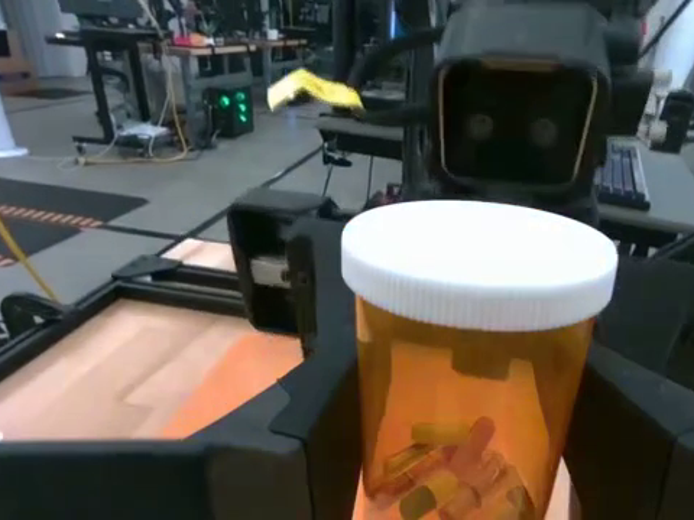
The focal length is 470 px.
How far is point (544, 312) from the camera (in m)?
0.062
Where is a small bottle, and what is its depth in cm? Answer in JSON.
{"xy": [480, 276], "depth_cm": 6.2}
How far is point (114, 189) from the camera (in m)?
3.139
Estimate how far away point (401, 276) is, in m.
0.063
